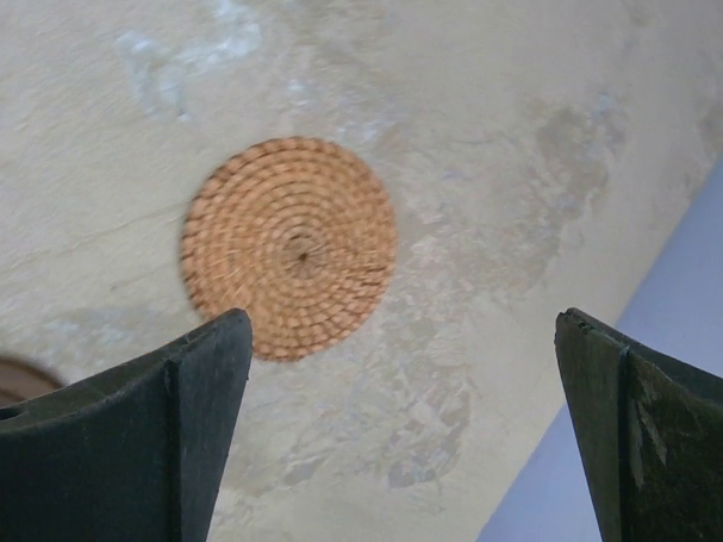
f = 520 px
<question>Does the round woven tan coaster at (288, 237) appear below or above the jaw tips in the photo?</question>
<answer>above</answer>
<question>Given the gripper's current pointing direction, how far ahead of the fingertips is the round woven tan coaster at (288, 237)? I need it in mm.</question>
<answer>80 millimeters</answer>
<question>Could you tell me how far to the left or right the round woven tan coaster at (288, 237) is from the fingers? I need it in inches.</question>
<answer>2.1 inches left</answer>
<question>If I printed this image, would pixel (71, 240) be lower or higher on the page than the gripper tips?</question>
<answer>higher</answer>
